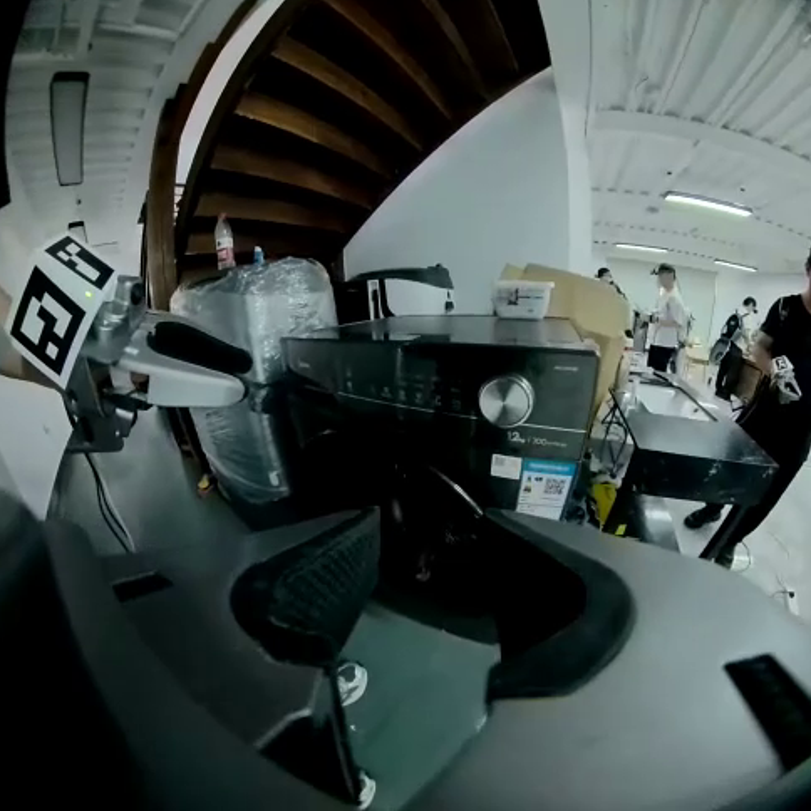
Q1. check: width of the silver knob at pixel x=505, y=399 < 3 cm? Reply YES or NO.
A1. NO.

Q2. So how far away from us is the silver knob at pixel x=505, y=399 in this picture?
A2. ~28.6 cm.

